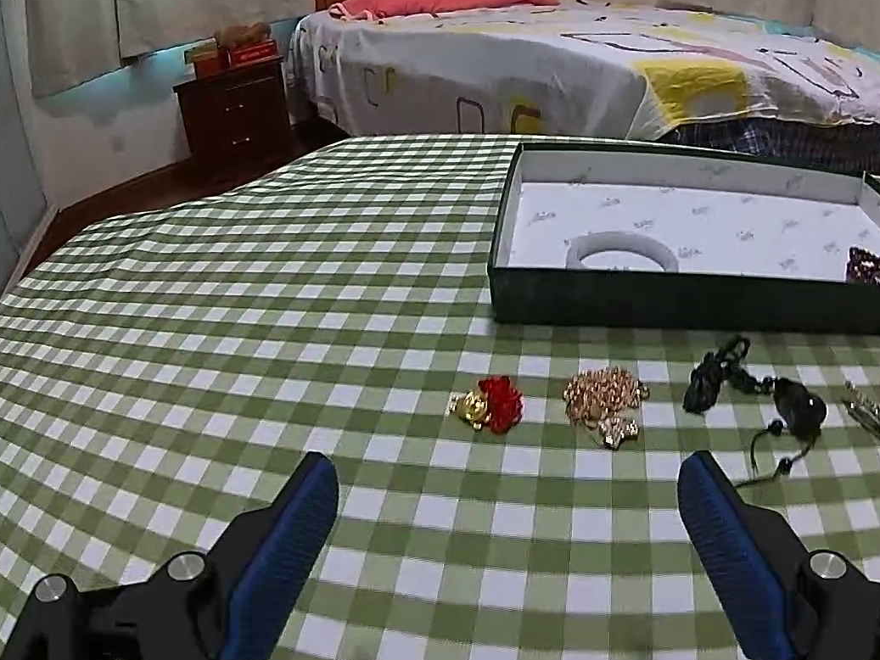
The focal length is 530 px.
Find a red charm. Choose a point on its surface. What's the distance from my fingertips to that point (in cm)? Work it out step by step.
Where the fingertips would meet: at (509, 461), depth ≈ 13.1 cm
Red charm: at (502, 399), depth ≈ 21.8 cm
Ahead = object depth − fingertip depth = 21.8 − 13.1 = 8.7 cm
Right of the fingertips ≈ -0.3 cm
Down from the fingertips ≈ -0.4 cm
Distance = √(ahead² + right² + down²) = √(8.7² + (-0.3)² + (-0.4)²) = 8.7 cm
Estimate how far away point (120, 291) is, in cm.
32.2
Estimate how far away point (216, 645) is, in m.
0.057
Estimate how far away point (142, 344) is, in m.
0.269
